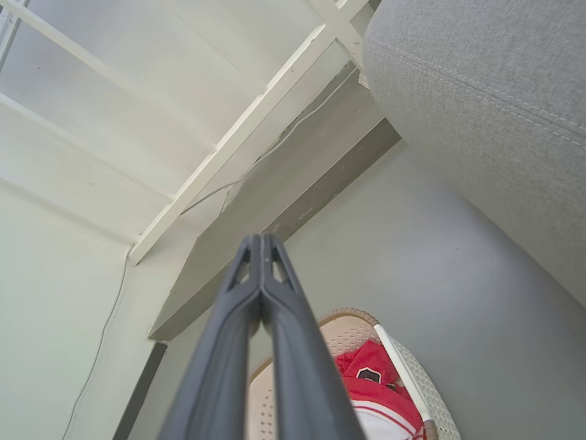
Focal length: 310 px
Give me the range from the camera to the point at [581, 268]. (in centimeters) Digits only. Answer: 21.9
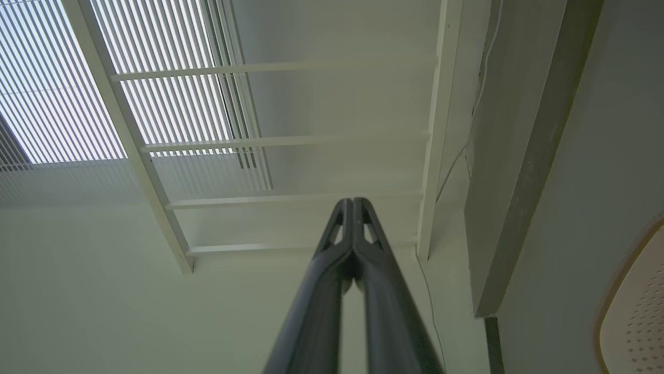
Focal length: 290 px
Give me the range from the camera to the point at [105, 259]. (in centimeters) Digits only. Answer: 108.8
